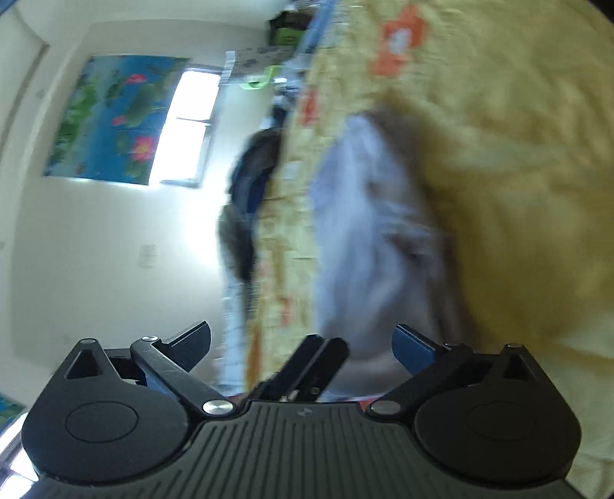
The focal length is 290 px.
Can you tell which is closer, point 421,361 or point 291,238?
point 421,361

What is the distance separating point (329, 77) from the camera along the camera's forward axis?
16.63 inches

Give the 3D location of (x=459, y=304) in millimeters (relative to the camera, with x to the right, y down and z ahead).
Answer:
(85, 26, 136)

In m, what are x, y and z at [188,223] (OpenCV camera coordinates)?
(-0.866, -0.246, 2.032)

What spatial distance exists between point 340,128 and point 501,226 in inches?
11.02

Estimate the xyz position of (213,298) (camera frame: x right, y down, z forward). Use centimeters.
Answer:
(-68.4, 31.9, 208.7)

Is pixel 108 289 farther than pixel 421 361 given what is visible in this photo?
Yes

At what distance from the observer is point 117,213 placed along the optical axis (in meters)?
1.864

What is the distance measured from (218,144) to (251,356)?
6.057 feet

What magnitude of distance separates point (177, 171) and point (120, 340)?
143.8 cm

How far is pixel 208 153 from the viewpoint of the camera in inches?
80.55

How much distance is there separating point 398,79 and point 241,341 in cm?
97.9

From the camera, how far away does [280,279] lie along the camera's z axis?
544 millimetres

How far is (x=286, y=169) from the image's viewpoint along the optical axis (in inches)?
25.01

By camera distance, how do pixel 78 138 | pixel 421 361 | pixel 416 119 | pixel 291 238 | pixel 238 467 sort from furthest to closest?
pixel 78 138 > pixel 291 238 > pixel 416 119 > pixel 421 361 > pixel 238 467

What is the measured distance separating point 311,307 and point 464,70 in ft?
1.043

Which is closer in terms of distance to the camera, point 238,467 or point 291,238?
point 238,467

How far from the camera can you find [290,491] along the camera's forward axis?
0.114 feet

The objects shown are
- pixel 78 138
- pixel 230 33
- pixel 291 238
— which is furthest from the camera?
pixel 230 33

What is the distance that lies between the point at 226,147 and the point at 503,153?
2.238 metres

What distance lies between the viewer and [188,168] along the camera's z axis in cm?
202.9

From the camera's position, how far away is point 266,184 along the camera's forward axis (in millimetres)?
738

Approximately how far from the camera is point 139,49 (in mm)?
1776
